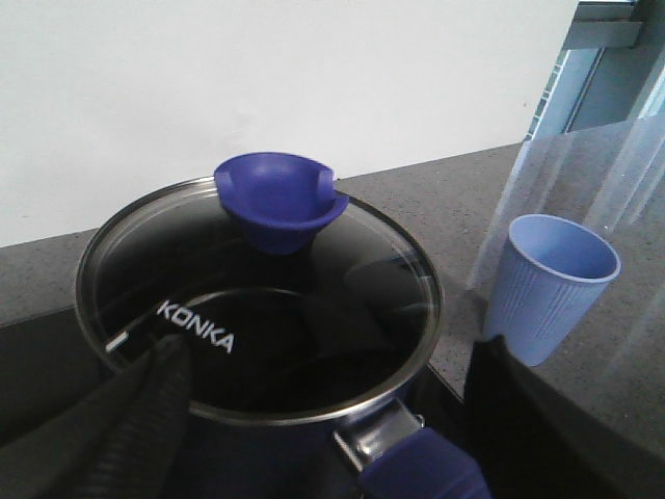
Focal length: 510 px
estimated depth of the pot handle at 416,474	18.1 cm
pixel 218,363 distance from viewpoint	19.2 cm
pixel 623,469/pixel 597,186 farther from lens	Pixel 597,186
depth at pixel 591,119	165.4 cm
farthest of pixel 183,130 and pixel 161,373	Pixel 183,130
